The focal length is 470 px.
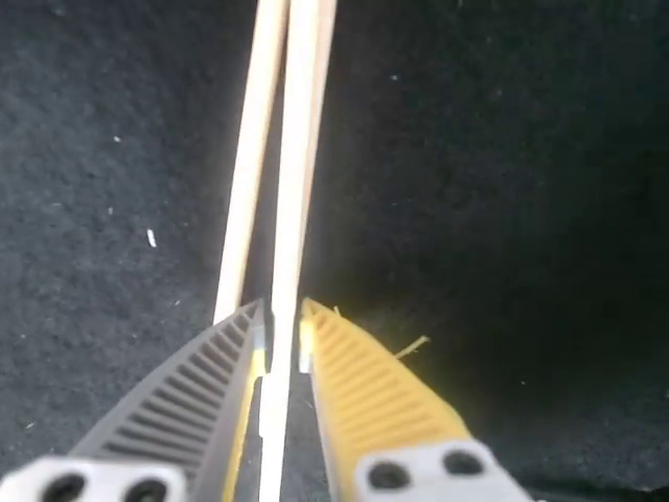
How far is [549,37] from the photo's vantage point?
100mm

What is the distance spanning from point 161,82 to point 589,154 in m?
0.097

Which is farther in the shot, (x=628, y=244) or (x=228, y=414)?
(x=628, y=244)

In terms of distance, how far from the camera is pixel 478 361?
0.129m

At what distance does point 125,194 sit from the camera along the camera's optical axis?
0.115m

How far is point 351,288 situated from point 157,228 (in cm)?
5.1

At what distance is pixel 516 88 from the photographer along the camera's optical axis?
10.4cm

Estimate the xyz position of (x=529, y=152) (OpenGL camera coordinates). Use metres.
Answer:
(0.047, 0.021, -0.108)

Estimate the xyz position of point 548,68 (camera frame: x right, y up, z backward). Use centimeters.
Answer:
(4.8, 3.8, -10.2)

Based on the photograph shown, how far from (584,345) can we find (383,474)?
78mm

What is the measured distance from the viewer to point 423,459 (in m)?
0.076

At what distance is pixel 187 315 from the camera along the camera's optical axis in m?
0.126

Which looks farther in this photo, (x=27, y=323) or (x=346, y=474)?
(x=27, y=323)

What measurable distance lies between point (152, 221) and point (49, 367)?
5.6 cm

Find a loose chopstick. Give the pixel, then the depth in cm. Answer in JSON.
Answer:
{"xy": [302, 157], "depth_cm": 10.6}

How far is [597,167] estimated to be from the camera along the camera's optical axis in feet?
0.357

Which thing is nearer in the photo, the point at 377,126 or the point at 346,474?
the point at 346,474

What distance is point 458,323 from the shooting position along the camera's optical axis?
4.90 inches
